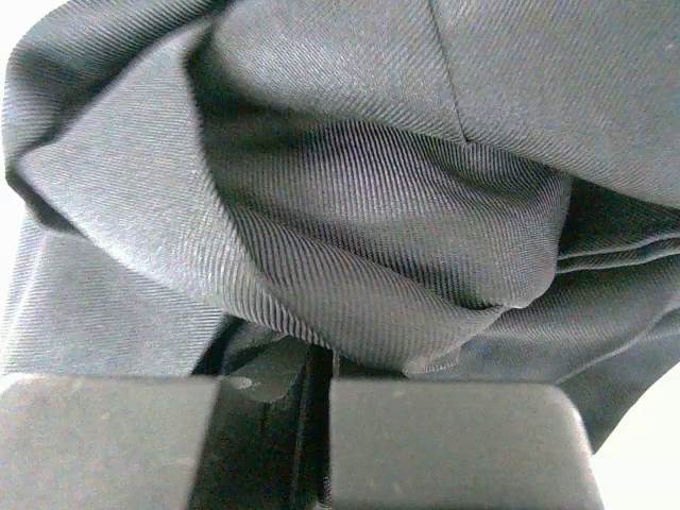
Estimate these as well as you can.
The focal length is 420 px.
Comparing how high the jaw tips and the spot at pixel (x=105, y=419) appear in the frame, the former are higher.
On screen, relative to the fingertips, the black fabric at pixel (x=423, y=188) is higher.
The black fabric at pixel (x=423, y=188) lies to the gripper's right.
